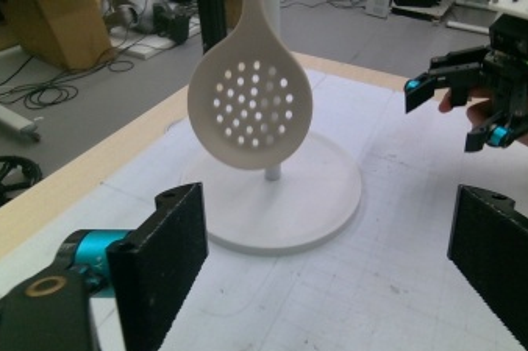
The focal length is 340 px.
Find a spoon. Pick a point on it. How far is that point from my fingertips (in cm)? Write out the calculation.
Where the fingertips would meet: pixel (324, 209), depth ~ 11.4 cm
Spoon: pixel (249, 106), depth ~ 26.4 cm
Forward = object depth - fingertip depth = 26.4 - 11.4 = 15.0 cm
Right of the fingertips ~ -4.6 cm
Down from the fingertips ~ -7.0 cm
Straight-line distance = sqrt(forward**2 + right**2 + down**2) = sqrt(15.0**2 + (-4.6)**2 + (-7.0)**2) = 17.2 cm
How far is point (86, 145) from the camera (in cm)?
141.8
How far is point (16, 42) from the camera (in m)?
2.015
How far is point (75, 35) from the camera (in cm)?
176.5
